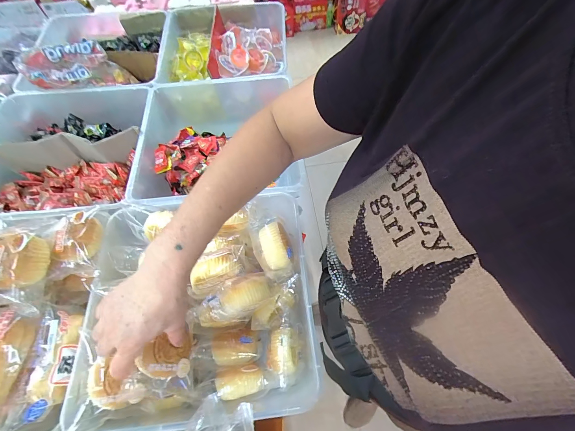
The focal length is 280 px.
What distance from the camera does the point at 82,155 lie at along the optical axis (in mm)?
570

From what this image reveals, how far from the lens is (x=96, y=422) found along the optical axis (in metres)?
0.33

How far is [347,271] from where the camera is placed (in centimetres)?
26.4

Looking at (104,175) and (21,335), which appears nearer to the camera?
(21,335)

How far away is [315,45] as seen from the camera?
2.41 m

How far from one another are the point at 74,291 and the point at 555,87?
0.58m

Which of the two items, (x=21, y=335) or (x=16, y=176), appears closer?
(x=21, y=335)

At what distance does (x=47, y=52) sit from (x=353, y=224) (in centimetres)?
76.4

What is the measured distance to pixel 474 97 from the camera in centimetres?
16.3

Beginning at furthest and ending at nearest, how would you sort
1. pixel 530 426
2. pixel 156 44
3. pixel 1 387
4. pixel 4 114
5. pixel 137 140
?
pixel 156 44
pixel 4 114
pixel 137 140
pixel 1 387
pixel 530 426

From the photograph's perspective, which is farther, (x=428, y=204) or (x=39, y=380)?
(x=39, y=380)

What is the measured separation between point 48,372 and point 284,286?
30.3cm

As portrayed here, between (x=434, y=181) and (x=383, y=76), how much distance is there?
0.10 metres

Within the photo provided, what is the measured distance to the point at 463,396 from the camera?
6.91 inches

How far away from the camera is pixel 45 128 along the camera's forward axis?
2.195 feet

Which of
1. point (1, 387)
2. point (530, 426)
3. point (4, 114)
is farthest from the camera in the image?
point (4, 114)

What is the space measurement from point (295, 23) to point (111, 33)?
1960 mm

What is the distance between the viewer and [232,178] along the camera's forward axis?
33.0cm

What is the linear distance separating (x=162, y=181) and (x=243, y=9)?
558 mm

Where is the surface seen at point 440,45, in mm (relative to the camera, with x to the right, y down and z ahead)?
(98, -108, 179)

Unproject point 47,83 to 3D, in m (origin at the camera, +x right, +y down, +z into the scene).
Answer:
(-0.488, -0.268, 0.605)

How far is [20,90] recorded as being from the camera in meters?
0.61

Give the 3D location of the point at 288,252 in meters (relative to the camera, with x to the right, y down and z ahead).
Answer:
(0.002, 0.054, 0.405)
